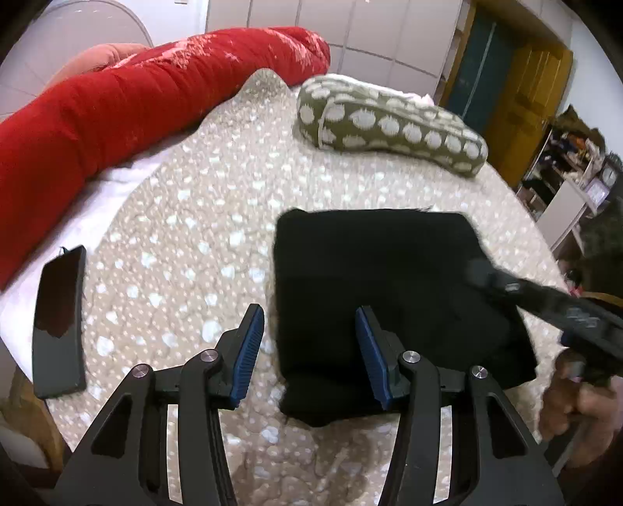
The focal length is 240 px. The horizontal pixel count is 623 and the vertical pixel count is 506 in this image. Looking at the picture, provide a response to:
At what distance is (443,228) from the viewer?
16.9 cm

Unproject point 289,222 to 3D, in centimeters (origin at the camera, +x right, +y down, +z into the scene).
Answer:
(-1.4, -2.5, 18.1)

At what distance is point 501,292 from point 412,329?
0.072 metres

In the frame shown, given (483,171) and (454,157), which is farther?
(483,171)

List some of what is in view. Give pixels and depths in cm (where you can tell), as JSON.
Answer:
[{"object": "pants", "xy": [389, 280], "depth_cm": 14.8}, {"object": "olive spotted pillow", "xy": [386, 121], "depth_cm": 34.2}, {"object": "whole bedspread", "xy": [187, 218], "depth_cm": 23.4}, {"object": "dark phone", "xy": [58, 319]}, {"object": "long red bolster", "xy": [117, 101]}]

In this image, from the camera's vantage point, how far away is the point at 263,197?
27.3cm

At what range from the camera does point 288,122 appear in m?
0.452

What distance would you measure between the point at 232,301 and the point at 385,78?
2169mm

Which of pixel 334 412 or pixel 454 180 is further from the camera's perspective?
pixel 454 180

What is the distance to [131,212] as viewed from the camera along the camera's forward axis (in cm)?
22.3

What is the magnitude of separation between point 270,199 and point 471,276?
0.221 metres

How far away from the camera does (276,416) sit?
0.132 metres

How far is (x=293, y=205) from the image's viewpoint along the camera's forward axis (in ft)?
0.885

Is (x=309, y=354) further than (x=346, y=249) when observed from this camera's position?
No

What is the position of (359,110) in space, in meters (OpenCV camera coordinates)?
(0.082, -0.230, 0.327)

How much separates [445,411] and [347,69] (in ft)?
7.214

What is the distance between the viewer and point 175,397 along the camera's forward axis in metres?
0.063

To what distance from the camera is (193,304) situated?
0.581 ft
